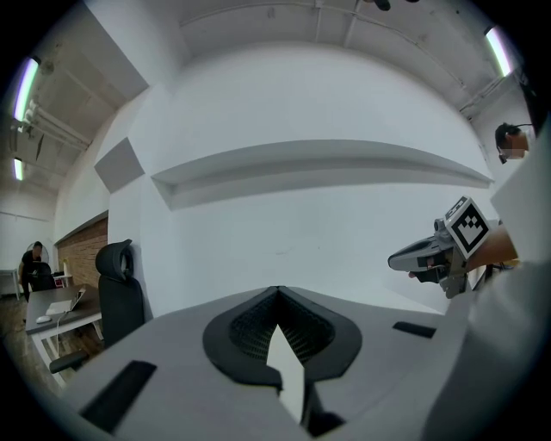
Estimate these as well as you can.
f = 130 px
How far does the camera sit from the surface at (312, 187)?
[A] 21.0 centimeters [B] 36.0 centimeters [C] 61.6 centimeters
Answer:
C
How far does the surface at (327, 228) sit from the surface at (312, 187)?
[A] 21.3 centimeters [B] 39.8 centimeters [C] 11.4 centimeters
Answer:
A
What distance is the surface at (386, 232) from the camera at?
[A] 58.3 centimeters [B] 33.5 centimeters [C] 101.3 centimeters
Answer:
A
Along the viewing direction, how far away is the surface at (327, 228)?
[A] 95.0 centimeters [B] 36.7 centimeters [C] 22.8 centimeters [D] 59.1 centimeters
Answer:
D
Please report the distance between the lens and the surface at (224, 181).
[A] 28.6 centimeters [B] 62.5 centimeters
Answer:
B
Depth to the surface at (287, 265), please.
[A] 29.0 centimeters [B] 7.4 centimeters [C] 57.3 centimeters [D] 14.6 centimeters
Answer:
C
How far from the camera would you say the surface at (209, 169) is?
[A] 104.6 centimeters [B] 57.4 centimeters [C] 190.6 centimeters
Answer:
B
